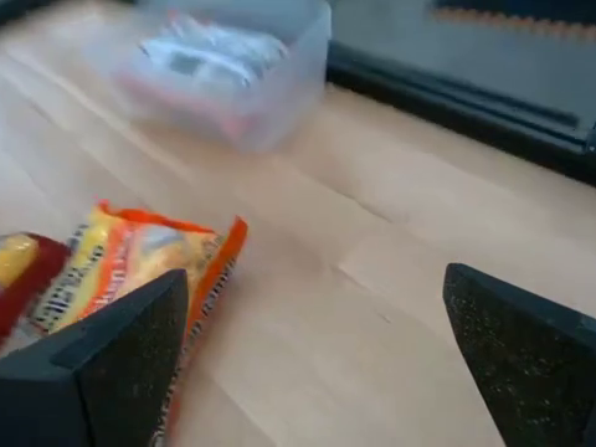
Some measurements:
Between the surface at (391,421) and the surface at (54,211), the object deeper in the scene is the surface at (54,211).
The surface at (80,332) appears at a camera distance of 0.070m.
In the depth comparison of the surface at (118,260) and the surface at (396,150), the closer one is the surface at (118,260).
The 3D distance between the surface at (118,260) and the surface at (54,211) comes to 0.131m.
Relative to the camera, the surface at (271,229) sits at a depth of 0.270m.
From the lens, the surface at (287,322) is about 0.228m away.
